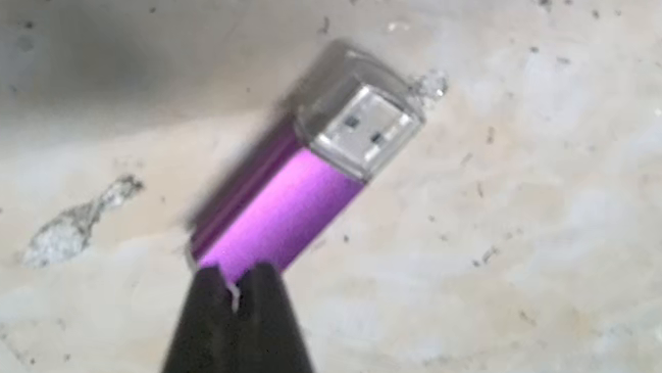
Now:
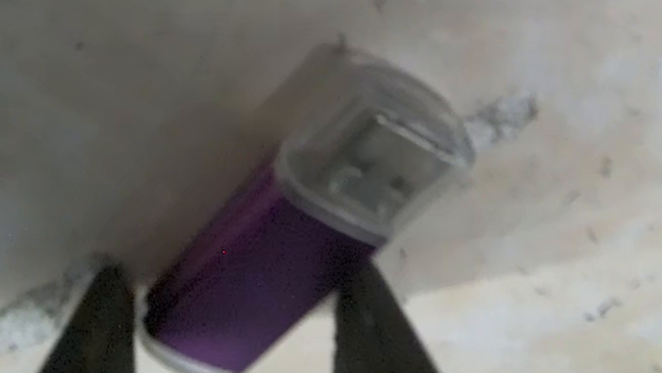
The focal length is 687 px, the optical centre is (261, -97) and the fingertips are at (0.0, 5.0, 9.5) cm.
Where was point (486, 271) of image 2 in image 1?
[405, 216]
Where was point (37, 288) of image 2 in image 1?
[76, 208]
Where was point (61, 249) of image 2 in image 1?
[104, 174]
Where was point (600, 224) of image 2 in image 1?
[486, 182]
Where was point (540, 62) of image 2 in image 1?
[451, 52]
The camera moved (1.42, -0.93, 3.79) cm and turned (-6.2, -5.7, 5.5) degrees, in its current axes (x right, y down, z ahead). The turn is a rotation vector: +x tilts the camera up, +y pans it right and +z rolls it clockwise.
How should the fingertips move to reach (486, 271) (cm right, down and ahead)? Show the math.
Same point in image 1: (405, 216)
Lens distortion: small
Corrected for the turn = (405, 216) rotated by (6.2, 5.7, -5.5) degrees = (496, 119)
Shift in y = 119 − 271 = -152 px
Pixels from centre = 119 − (-97) = 216 px
Depth = (focal length × move down − pixels from centre × move ahead) ÷ shift = (687 × (-0.93) − 216 × 3.79) ÷ (-152) = (-638.91 − 818.64) ÷ (-152) = -1457.55 ÷ (-152) = 9.6 cm
Right of the camera ≈ 3.2 cm
Down from the camera ≈ 4.8 cm
From the fingertips = (right, down, depth) − fingertips = (3.2, 4.8, 9.6) − (0.0, 5.0, 9.5) = (3.2, -0.2, 0.1) cm
Would the fingertips close on that exact spot? maybe
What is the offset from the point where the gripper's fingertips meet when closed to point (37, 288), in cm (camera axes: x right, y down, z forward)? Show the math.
Same point in image 1: (76, 208)
Lens distortion: small
Corrected for the turn = (76, 208) rotated by (6.2, 5.7, -5.5) degrees = (178, 130)
Shift in y = 130 − 288 = -158 px
Pixels from centre = 130 − (-97) = 227 px
Depth = (focal length × move down − pixels from centre × move ahead) ÷ shift = (687 × (-0.93) − 227 × 3.79) ÷ (-158) = (-638.91 − 860.33) ÷ (-158) = -1499.24 ÷ (-158) = 9.5 cm
Right of the camera ≈ -3.1 cm
Down from the camera ≈ 5.0 cm
From the fingertips = (right, down, depth) − fingertips = (-3.1, 5.0, 9.5) − (0.0, 5.0, 9.5) = (-3.1, 0.0, 0.0) cm
Would the fingertips close on that exact spot? maybe
